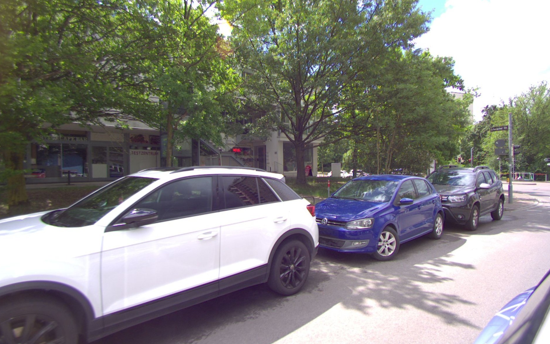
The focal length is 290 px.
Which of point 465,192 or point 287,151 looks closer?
point 465,192

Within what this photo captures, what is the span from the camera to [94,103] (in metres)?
7.94

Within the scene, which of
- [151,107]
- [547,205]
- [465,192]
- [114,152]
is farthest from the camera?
[114,152]

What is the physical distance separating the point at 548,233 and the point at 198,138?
9.50 metres

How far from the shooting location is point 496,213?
370 inches

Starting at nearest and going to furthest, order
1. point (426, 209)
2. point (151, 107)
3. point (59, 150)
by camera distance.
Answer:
1. point (426, 209)
2. point (151, 107)
3. point (59, 150)

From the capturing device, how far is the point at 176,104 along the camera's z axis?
8351mm

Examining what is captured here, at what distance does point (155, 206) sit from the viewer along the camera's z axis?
397 cm

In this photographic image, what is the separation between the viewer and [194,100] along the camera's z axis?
7858mm

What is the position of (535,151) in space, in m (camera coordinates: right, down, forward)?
(43.50, -3.23, 48.65)

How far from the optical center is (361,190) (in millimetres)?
7087

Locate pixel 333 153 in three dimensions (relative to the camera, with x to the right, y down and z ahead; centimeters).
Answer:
(1150, -361, 5739)

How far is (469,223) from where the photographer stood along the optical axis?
7683 mm

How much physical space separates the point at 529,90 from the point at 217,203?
61780mm

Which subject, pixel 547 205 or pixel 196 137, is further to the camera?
pixel 547 205

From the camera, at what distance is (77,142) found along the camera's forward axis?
18.5 meters

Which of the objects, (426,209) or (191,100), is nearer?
(426,209)

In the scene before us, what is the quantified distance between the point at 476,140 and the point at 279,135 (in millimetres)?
57566

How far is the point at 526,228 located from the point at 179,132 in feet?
32.9

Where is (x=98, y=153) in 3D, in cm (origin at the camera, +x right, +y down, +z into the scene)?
(-1296, -131, 2115)

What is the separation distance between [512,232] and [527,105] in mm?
55471

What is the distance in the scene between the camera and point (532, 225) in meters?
8.13

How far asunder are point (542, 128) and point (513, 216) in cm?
5145
